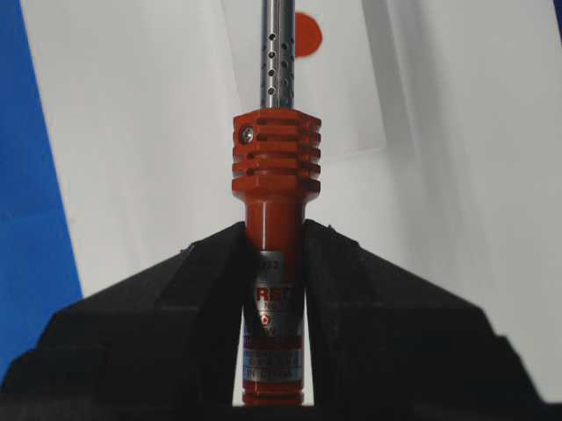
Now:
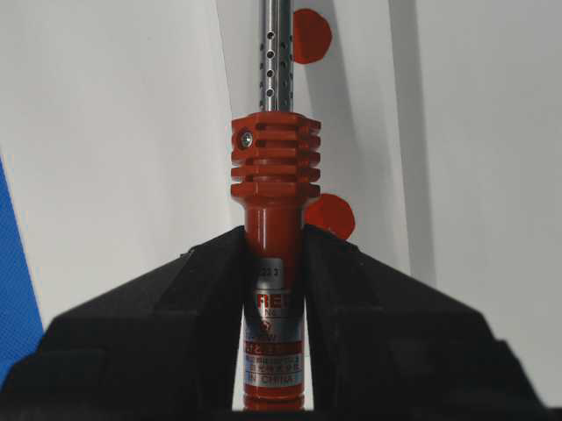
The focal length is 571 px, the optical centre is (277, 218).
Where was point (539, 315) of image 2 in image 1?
[505, 140]
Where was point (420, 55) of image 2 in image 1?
out of view
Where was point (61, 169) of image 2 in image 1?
[76, 33]
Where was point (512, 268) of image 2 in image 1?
[473, 97]
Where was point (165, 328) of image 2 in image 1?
on the gripper
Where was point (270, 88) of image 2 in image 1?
moved
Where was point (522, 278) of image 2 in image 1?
[484, 106]
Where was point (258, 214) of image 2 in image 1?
moved
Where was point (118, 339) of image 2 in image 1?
on the gripper
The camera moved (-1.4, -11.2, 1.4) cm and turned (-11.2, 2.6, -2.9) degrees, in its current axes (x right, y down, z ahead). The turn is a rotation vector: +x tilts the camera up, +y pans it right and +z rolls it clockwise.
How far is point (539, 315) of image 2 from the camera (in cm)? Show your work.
In image 1: (505, 140)
Lens distortion: small
With the camera's turn undone = (505, 140) rotated by (11.2, -2.6, 2.9) degrees = (492, 36)
Disparity in y = 36 - 315 = -279 px
Pixels from centre = 36 - 218 = -182 px
Depth = (focal length * move down - pixels from centre * move ahead) / disparity = (571 * (-11.2) - (-182) * 1.4) / (-279) = (-6395.2 - (-254.8)) / (-279) = -6140.4 / (-279) = 22.0 cm
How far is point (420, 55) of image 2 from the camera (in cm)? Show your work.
In image 1: out of view, so can't triangulate
Depth ~ 20.0 cm
